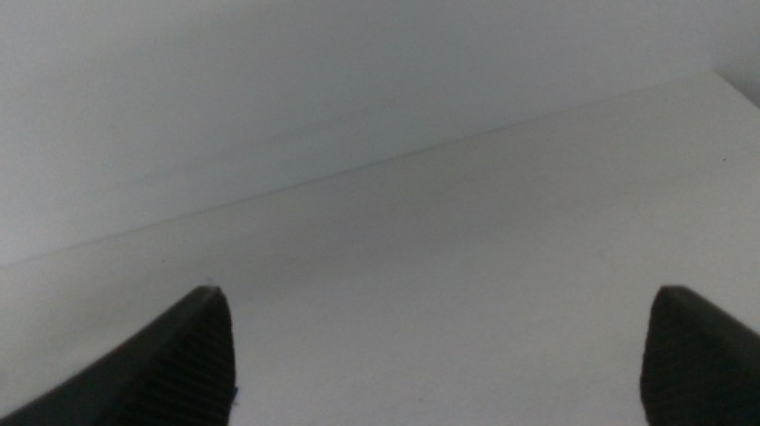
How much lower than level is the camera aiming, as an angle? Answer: 28 degrees
